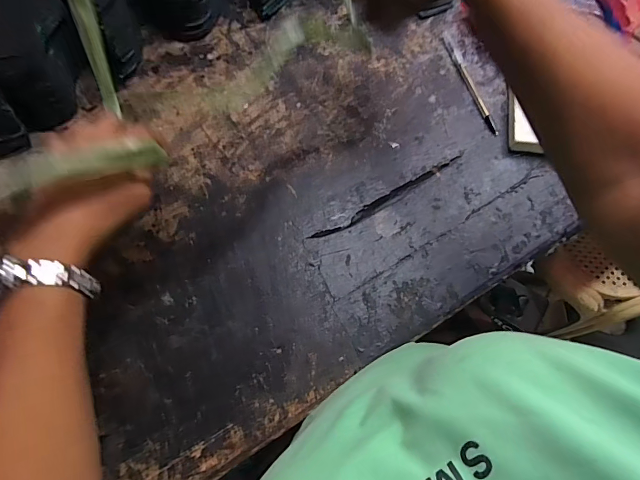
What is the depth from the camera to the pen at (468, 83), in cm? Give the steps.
Opposite edges: (443, 33), (494, 135)
True size parallel to the image plane ≈ 14.4 cm
Size in the image = √((494 − 443)² + (135 − 33)²) = 114 px
Focal length ≈ 380 px
Depth = focal length × true size ÷ size in the image = 380 × 14.4 ÷ 114 = 48.0 cm
